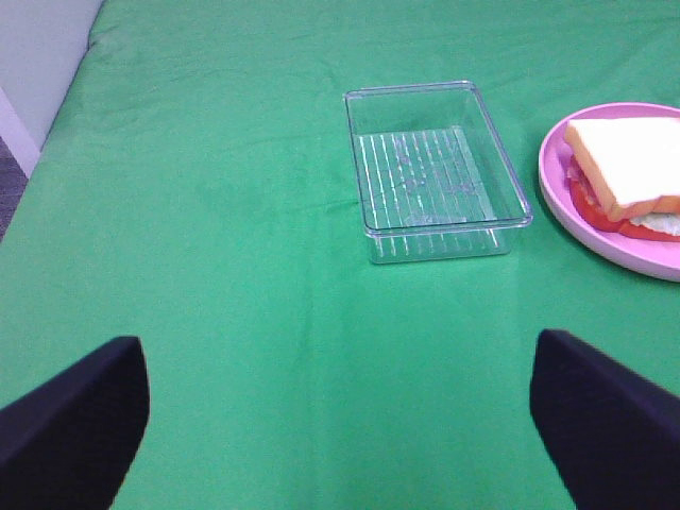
[request] Give an estimate of the distance between the spot at 68,160 and the spot at 91,205. Report lengths in inches.
[reply] 3.0 inches.
[request] Range to the spot at 658,198 in inches?
[reply] 16.2 inches.
[request] Is the distance from the camera to the spot at 477,267 smaller than the distance from the camera to the spot at 68,160?
[reply] Yes.
